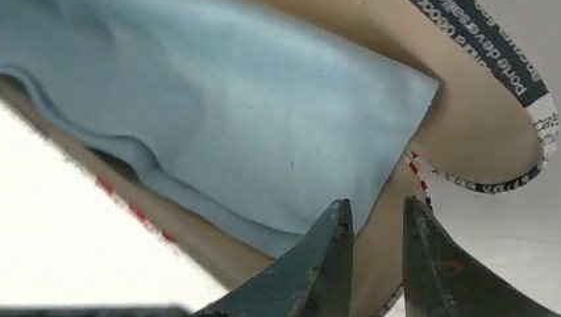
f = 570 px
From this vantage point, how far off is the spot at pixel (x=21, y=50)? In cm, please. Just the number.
15.1
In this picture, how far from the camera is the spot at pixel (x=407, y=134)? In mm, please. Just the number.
148
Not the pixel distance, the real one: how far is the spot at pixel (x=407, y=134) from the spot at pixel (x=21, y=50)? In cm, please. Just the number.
9.9
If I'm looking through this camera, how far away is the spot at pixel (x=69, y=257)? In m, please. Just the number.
0.222
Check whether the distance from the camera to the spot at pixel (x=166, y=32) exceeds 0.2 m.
nope
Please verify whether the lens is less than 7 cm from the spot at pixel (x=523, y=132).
nope
